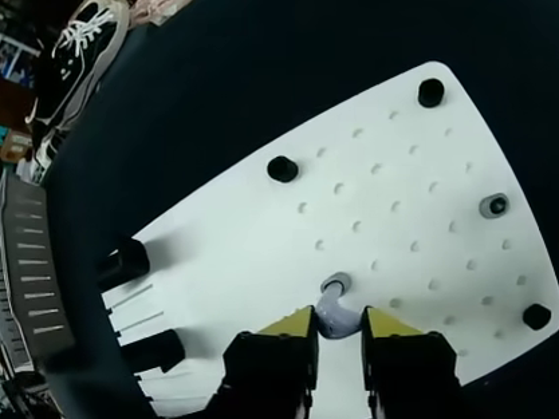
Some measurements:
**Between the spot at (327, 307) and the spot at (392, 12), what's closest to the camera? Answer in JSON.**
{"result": "spot at (327, 307)"}

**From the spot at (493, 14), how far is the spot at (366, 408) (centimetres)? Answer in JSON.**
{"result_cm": 24.7}

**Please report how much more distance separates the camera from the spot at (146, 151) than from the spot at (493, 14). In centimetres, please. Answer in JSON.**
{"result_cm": 9.5}

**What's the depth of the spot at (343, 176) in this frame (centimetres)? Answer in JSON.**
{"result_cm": 13.0}

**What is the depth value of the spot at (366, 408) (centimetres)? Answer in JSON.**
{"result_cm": 11.8}

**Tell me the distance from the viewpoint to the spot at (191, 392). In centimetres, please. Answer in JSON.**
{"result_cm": 16.6}

